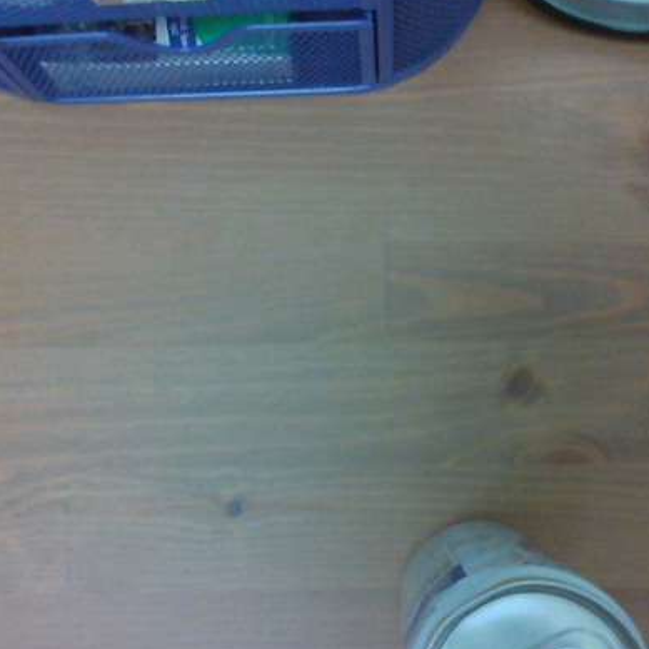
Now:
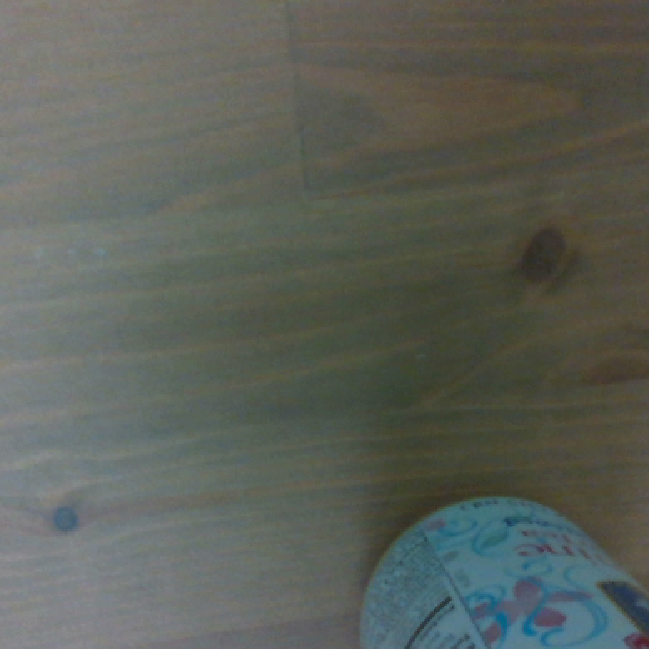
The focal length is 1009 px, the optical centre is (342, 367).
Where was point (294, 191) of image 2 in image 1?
[380, 336]
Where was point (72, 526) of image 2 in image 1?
[237, 513]
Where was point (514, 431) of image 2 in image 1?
[498, 486]
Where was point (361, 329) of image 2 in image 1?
[411, 416]
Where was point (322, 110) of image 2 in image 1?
[399, 295]
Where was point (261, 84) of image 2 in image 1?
[367, 279]
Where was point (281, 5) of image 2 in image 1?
[382, 240]
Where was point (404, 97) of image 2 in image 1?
[445, 291]
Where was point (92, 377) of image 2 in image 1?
[259, 429]
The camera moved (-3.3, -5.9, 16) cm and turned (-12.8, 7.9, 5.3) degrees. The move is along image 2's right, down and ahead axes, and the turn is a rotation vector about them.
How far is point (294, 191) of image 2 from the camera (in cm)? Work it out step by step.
Match in image 1: (380, 336)
Lens distortion: small
Without the rotation = (380, 336) rotated by (12.8, -7.9, -5.3) degrees = (225, 107)
Disparity in y = 107 - 191 = -84 px
Pixels from centre = 107 - 367 = -260 px
Depth = (focal length * move down - pixels from centre * move ahead) / disparity = (1009 * (-5.9) - (-260) * 16) / (-84) = (-5953.1 - (-4160)) / (-84) = -1793.1 / (-84) = 21.3 cm
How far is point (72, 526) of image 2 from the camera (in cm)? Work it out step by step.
Match in image 1: (237, 513)
Lens distortion: small
Without the rotation = (237, 513) rotated by (12.8, -7.9, -5.3) degrees = (98, 303)
Disparity in y = 303 - 526 = -223 px
Pixels from centre = 303 - 367 = -64 px
Depth = (focal length * move down - pixels from centre * move ahead) / disparity = (1009 * (-5.9) - (-64) * 16) / (-223) = (-5953.1 - (-1024)) / (-223) = -4929.1 / (-223) = 22.1 cm
